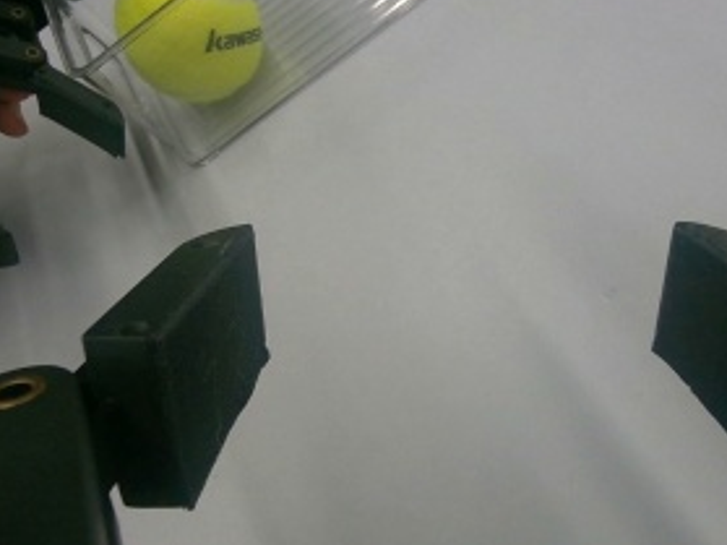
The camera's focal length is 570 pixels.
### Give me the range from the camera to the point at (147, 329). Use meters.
It's 0.072 m away.

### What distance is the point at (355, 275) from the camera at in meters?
It's about 0.233 m away.

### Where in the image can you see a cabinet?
I don't see a cabinet.

